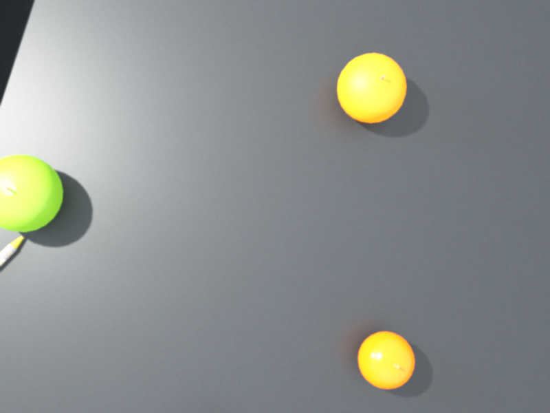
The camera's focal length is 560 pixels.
Question: How far does the camera sit from pixel <240, 157>?
Answer: 63.2 cm

Question: Looking at this photo, what's the depth of pixel <47, 191>?
Answer: 54.6 cm

Question: What distance is pixel <367, 84> from the camera at?
Answer: 58.7 cm

Question: please estimate depth for pixel <62, 74>
Answer: 61.4 cm

Question: Range to pixel <1, 176>?
Answer: 53.0 cm

